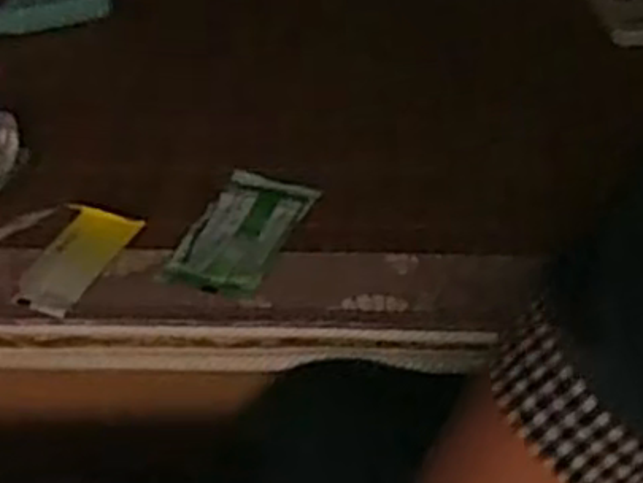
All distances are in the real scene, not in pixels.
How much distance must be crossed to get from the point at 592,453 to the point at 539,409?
0.022 m

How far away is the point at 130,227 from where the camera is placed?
66.7cm

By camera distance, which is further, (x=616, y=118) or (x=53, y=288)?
(x=616, y=118)

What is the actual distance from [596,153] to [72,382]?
1.616ft

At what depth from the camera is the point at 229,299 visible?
2.064ft

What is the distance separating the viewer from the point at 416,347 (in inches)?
24.43

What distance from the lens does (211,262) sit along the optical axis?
65.1 cm

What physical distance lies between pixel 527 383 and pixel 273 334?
12.13 inches

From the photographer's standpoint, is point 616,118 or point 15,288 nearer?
point 15,288

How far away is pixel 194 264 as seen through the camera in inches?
25.65

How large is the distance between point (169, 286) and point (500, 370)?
335 millimetres

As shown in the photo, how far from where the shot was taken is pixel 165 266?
650 mm

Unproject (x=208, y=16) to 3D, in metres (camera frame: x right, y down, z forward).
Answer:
(-0.105, -0.211, 0.925)

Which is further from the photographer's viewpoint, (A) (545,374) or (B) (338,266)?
(B) (338,266)

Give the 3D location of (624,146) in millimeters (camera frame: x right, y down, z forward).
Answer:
(278, -86, 880)

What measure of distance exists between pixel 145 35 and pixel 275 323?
429 millimetres

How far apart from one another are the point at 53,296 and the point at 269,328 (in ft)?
0.447

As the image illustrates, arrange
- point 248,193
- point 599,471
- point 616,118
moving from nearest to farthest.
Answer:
point 599,471 → point 248,193 → point 616,118

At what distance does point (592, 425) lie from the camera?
31.8 centimetres

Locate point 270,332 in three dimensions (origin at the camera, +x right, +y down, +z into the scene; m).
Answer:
(-0.030, 0.055, 0.621)

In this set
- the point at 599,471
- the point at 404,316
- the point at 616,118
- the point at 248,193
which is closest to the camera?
the point at 599,471

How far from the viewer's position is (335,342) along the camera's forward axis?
2.042 feet

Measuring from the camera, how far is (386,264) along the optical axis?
0.639 m
